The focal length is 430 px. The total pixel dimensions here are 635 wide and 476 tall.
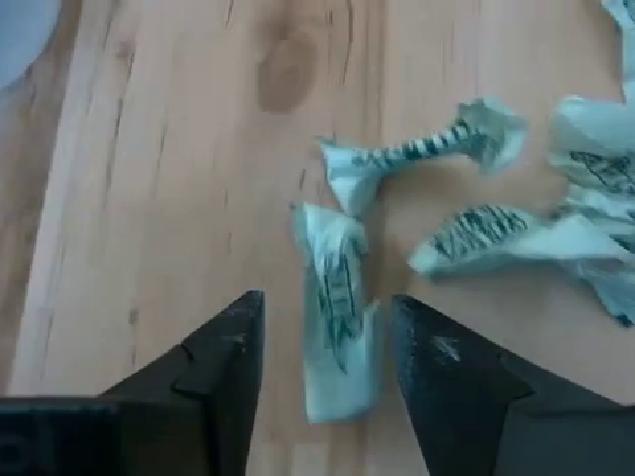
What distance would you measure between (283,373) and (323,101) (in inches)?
3.17

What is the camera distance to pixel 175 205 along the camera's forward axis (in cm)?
12.1

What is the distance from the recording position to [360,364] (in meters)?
0.112

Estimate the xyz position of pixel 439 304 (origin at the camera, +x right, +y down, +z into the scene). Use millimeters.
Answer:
(35, 19, 124)

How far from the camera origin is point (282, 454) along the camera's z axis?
0.373 ft

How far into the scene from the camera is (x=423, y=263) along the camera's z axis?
4.68 inches

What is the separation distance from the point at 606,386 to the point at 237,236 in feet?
0.371

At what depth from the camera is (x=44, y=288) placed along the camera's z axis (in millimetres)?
114

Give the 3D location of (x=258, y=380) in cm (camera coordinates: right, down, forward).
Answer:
(-1.4, 3.3, 9.8)

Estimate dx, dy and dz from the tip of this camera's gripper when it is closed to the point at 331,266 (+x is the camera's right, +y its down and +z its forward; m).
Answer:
(-0.001, -0.013, 0.005)

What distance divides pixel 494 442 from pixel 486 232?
0.068 metres

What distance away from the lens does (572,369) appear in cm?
12.4

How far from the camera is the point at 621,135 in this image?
0.116 meters

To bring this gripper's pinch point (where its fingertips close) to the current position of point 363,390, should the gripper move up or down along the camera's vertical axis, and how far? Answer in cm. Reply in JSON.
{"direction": "down", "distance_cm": 2.0}

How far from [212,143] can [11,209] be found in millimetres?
60

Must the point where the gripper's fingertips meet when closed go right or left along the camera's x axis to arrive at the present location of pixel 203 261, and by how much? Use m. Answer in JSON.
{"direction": "left", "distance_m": 0.036}

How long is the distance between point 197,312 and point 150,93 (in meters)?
0.067

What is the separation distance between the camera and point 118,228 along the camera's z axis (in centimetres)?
11.8

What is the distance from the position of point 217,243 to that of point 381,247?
47mm

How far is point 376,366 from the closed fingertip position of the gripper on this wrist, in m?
0.020

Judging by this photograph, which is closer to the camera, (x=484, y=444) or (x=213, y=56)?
(x=484, y=444)

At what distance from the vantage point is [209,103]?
0.415 ft

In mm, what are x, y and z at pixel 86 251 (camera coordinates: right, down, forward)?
(-65, 4, 117)

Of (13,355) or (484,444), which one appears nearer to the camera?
(484,444)

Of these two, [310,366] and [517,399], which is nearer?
[517,399]
